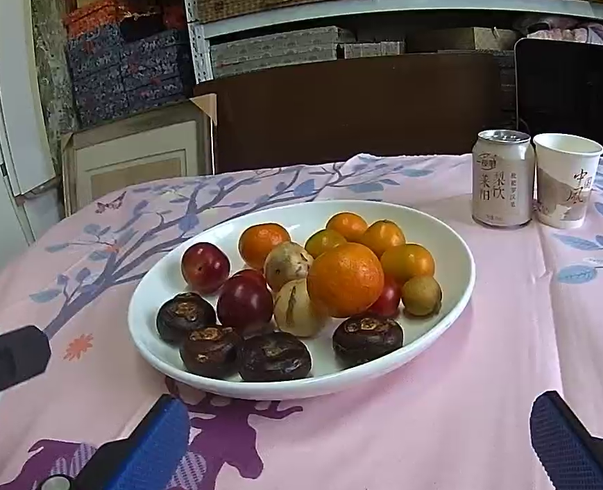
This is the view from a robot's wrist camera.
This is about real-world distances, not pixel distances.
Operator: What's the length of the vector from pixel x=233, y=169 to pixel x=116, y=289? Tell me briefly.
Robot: About 92.0 centimeters, straight-line.
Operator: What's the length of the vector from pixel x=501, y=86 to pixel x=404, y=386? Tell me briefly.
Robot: About 104.8 centimeters, straight-line.
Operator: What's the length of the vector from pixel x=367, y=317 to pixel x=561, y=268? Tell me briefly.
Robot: About 18.3 centimeters, straight-line.
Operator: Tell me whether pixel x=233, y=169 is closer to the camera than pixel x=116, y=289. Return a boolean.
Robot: False
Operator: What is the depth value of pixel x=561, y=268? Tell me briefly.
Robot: 30.4 centimeters or so.
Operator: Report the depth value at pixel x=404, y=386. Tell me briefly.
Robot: I'd estimate 23.5 centimeters.
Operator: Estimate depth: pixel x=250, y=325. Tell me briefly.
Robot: The camera is 28.2 centimeters from pixel x=250, y=325.
